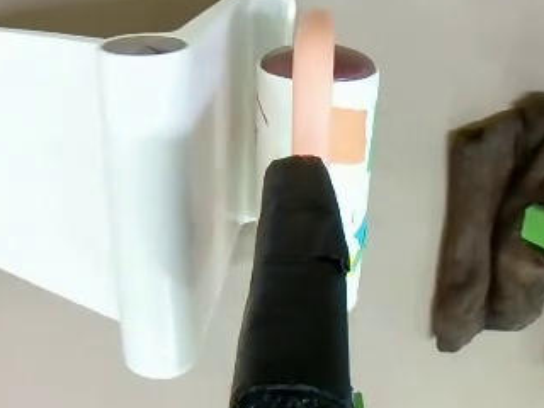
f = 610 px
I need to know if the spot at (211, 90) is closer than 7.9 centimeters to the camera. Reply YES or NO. NO.
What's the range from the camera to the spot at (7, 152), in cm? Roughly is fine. 21 centimeters.
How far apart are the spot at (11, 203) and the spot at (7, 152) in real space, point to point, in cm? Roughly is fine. 2 centimeters.
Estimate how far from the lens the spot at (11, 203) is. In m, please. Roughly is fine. 0.22 meters.
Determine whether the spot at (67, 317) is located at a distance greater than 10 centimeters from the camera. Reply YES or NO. YES.
